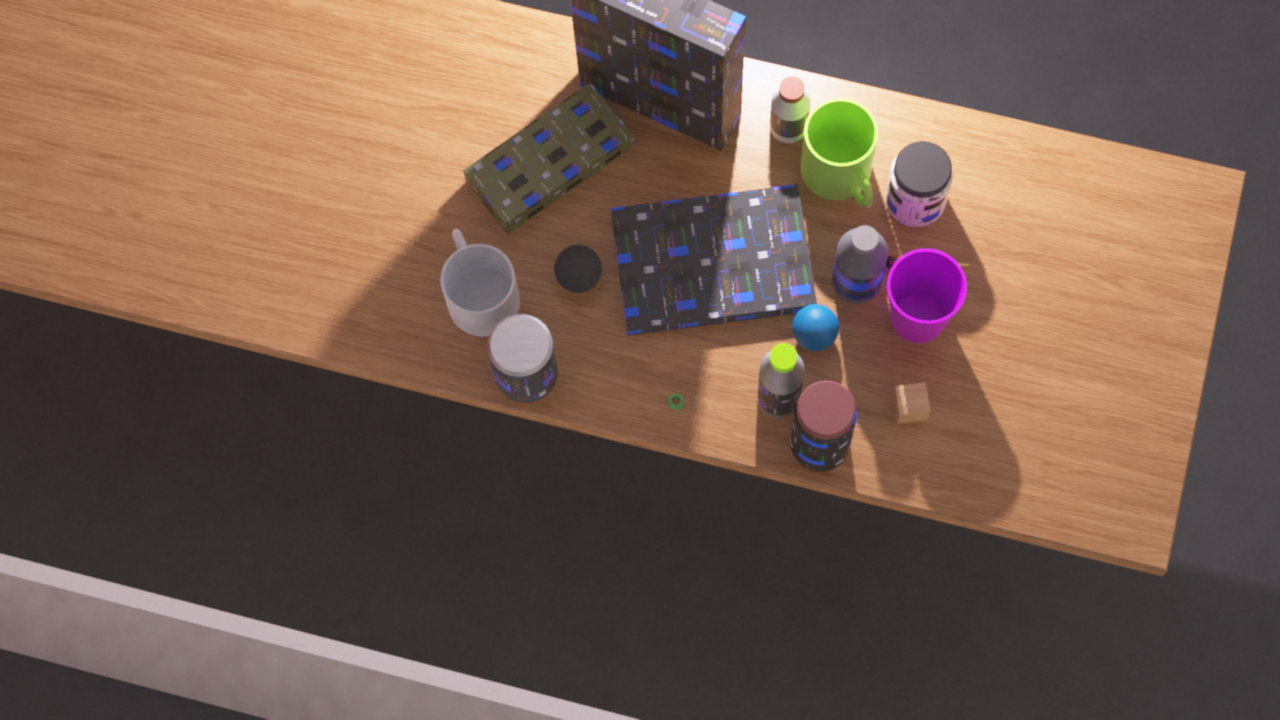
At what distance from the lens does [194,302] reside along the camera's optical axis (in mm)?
2729

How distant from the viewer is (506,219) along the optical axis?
2712 mm

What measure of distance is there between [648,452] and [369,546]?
0.422 metres

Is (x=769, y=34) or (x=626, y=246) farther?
(x=769, y=34)

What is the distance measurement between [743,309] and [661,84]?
279mm

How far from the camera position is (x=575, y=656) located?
322.9cm

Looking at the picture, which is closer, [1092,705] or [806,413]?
[806,413]

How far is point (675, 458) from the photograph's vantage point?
3314mm

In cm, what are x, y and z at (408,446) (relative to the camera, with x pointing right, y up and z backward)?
(-33.6, -12.5, -332.9)

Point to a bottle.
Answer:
[859,265]

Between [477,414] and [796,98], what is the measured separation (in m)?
0.877

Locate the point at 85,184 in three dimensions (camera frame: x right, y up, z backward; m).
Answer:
(-0.671, 0.212, -2.779)

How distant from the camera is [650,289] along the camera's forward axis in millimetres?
2696

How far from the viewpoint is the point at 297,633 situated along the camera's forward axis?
2.487m

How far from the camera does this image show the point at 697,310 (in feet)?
8.813

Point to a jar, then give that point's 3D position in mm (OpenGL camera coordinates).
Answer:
[919, 184], at (321, 202, -2642)

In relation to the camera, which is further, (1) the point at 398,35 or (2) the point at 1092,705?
(2) the point at 1092,705

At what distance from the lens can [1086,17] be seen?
3.513 m

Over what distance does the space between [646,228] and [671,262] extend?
0.171 ft
